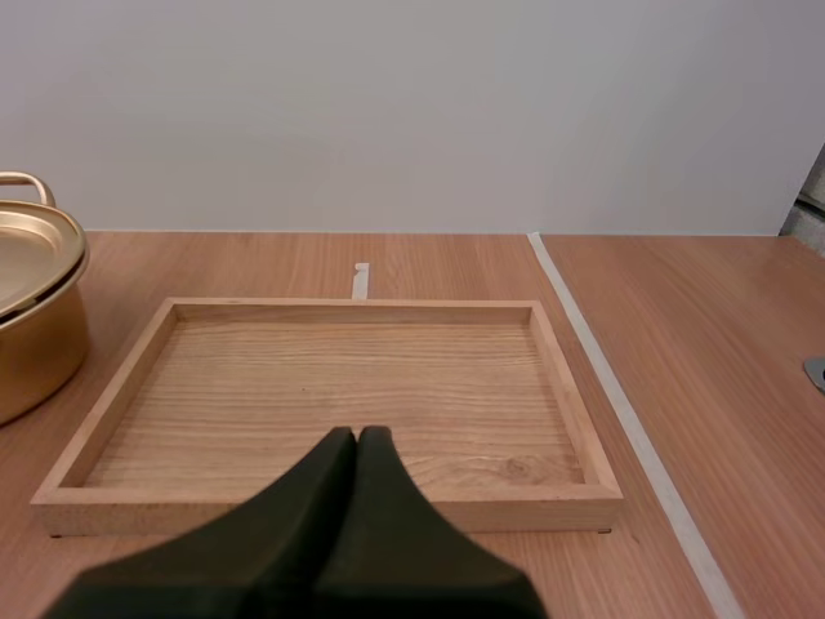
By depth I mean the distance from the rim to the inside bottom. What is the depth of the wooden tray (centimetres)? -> 1.6
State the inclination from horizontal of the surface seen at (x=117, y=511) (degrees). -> 84
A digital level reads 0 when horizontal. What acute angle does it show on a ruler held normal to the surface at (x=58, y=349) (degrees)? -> 13
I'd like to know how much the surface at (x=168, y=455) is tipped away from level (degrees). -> 1
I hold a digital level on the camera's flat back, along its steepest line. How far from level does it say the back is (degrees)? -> 55
